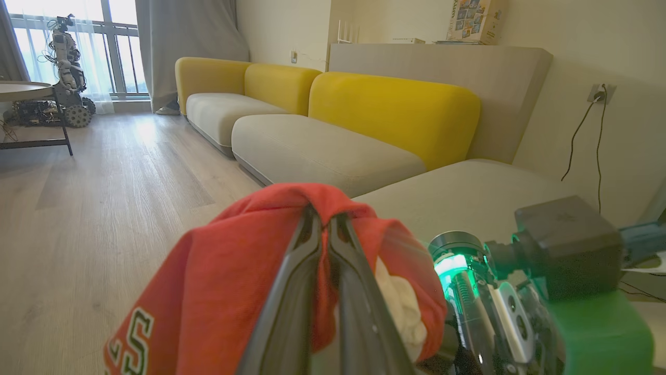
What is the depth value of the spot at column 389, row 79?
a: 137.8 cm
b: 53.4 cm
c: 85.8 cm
a
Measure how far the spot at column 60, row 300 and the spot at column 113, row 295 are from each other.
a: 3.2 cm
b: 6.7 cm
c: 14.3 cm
c
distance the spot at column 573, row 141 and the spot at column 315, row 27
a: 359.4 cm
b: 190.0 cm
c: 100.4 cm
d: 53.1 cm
b
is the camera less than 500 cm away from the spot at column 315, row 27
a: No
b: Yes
b
